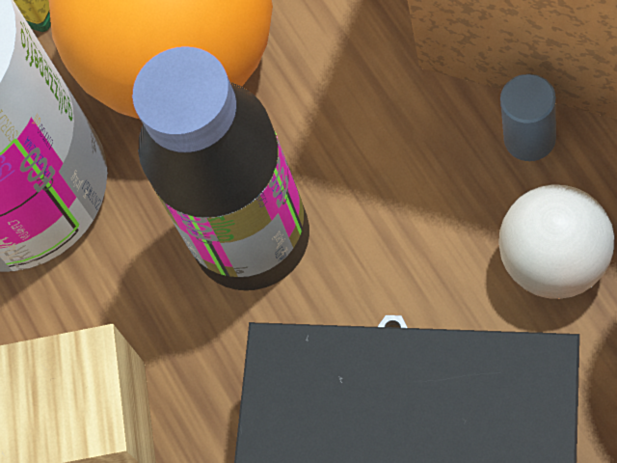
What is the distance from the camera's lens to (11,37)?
0.512m

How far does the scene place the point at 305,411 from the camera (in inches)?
20.53

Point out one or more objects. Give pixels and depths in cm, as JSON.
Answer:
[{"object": "bottle", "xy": [219, 170], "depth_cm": 51.1}]

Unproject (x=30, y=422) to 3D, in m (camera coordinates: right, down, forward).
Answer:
(-0.093, 0.064, 0.541)

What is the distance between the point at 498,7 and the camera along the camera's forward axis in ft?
1.815

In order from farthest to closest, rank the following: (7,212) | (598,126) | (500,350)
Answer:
(598,126)
(7,212)
(500,350)

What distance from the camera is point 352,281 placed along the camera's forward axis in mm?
591

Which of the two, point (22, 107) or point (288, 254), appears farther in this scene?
point (288, 254)

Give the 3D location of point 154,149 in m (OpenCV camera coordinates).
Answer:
(-0.049, -0.026, 0.511)

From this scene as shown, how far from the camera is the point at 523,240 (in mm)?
549

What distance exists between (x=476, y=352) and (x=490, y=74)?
0.129m

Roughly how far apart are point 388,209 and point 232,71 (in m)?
0.077

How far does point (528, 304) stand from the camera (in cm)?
57.8

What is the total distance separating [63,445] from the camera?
0.536 meters

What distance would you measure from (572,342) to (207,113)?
0.138 m

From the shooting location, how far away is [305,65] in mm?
628

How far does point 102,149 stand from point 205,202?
11.1 centimetres

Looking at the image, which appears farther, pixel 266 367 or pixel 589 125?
pixel 589 125
